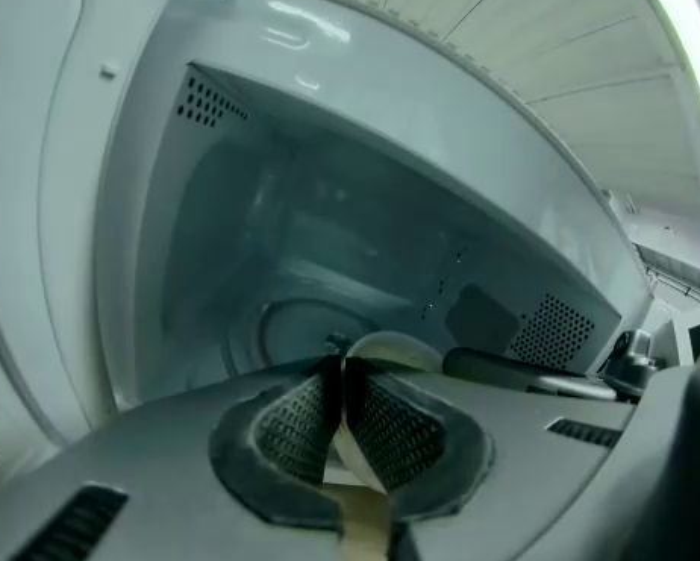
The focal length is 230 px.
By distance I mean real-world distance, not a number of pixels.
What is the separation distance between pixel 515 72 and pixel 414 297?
115.65 inches

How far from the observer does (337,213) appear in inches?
13.15

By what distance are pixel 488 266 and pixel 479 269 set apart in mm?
15

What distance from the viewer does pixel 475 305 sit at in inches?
11.12

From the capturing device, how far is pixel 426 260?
380 millimetres

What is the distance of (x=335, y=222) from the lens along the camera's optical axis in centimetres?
33.9

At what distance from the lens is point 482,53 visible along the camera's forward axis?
58.70 inches

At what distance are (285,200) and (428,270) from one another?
25.9 cm

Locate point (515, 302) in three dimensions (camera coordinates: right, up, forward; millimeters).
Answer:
(182, -29, 225)

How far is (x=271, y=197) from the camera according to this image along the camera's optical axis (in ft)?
0.972

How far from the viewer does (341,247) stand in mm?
358

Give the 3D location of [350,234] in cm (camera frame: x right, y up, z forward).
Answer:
(0.1, 7.2, 35.1)

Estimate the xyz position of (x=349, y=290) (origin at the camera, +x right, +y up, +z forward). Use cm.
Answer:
(-0.1, -1.6, 37.4)

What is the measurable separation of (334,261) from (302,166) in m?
0.155

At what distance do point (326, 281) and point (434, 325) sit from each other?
17.9cm

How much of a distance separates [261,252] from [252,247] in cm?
1.6

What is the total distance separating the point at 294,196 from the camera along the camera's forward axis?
31.0 centimetres

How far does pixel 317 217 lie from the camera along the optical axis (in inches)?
13.07
